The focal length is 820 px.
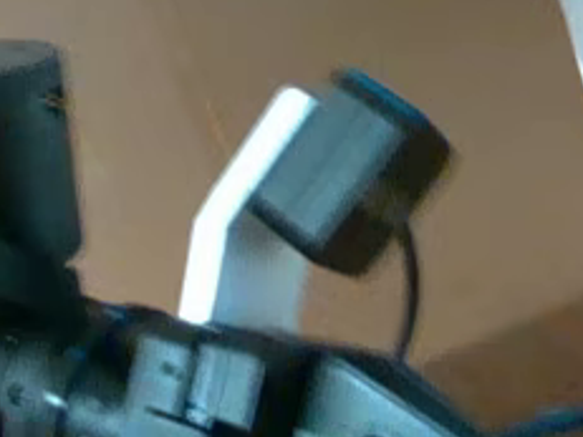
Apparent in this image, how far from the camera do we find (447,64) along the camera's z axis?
96.2cm

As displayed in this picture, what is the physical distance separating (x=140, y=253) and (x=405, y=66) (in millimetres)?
370

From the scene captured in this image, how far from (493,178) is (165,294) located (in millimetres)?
411

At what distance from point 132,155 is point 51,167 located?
27.90 inches

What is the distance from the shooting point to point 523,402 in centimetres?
89.0

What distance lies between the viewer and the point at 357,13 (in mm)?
929

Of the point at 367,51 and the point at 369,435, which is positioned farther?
the point at 367,51

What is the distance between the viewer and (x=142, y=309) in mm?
226

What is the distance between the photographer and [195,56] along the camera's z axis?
90.3cm

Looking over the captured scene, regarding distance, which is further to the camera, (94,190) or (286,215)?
(94,190)

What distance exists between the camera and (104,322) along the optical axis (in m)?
0.219

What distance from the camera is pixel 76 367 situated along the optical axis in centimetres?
20.5

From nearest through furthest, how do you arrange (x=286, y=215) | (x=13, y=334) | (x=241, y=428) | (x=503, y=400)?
(x=241, y=428) < (x=286, y=215) < (x=13, y=334) < (x=503, y=400)

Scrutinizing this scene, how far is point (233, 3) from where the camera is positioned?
0.899 metres

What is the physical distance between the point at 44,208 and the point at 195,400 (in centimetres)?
7.6

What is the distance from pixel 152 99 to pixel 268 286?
0.728 metres

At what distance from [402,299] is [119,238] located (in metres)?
0.347

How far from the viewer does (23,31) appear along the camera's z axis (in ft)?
2.822

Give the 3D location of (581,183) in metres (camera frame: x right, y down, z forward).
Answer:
(0.343, -0.042, 1.025)

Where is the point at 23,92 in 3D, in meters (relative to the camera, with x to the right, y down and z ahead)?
(-0.068, -0.032, 0.202)

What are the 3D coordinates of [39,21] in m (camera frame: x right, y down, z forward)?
(-0.273, -0.212, 0.861)

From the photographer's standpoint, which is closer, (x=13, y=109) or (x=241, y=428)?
(x=241, y=428)

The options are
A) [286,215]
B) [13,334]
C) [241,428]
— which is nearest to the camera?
[241,428]
